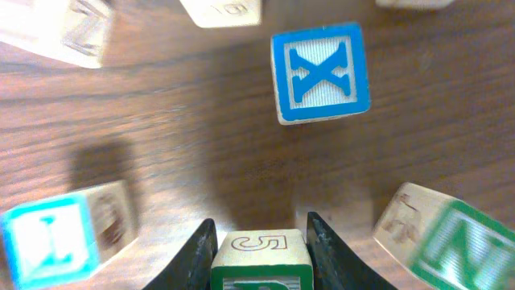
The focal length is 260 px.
Prompt: what's the in-plane offset to the light-blue block at [51, 241] from the tool tip's line
Give it in millimeters. Use signs: + is right and down.
Response: (-74, 0)

Prompt: lateral offset of the blurred green block at [451, 241] from the gripper fingers? Give it in millimeters. Count right as positive.
Response: 66

Prompt: fingers to the green-lettered block at [259, 257] how far
Give it in millimeters.
Response: 19

